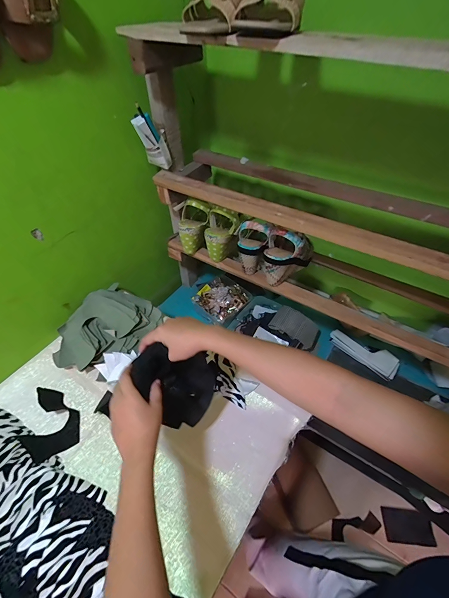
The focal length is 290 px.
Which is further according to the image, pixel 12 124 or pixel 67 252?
pixel 67 252

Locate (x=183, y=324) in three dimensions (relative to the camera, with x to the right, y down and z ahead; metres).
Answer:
(-0.066, 0.041, 0.459)

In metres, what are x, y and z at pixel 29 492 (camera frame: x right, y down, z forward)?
(-0.350, 0.349, 0.517)

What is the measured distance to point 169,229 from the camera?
3.085 feet

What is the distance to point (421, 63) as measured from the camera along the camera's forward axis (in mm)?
347

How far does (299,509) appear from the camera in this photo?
3.715 ft

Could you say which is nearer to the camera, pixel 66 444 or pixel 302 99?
pixel 66 444

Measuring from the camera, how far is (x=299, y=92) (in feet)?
2.37

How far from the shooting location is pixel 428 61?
1.135 feet

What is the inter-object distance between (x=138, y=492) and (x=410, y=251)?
538 millimetres

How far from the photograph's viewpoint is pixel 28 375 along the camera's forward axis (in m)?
0.68

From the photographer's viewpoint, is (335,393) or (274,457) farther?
(274,457)

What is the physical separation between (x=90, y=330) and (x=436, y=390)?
0.95m

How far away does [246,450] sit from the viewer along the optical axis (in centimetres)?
57.3

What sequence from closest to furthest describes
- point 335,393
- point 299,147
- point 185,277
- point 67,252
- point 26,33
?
1. point 335,393
2. point 26,33
3. point 67,252
4. point 299,147
5. point 185,277

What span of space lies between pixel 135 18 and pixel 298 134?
467 mm

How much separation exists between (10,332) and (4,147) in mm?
373

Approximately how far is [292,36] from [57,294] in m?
0.69

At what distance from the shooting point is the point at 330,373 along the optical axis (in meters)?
0.35

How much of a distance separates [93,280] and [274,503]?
3.509 feet

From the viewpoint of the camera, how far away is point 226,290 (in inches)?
37.37

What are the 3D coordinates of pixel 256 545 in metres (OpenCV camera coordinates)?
(0.113, 0.885, 1.029)

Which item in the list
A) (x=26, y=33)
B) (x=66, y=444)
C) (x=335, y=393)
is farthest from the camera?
(x=66, y=444)
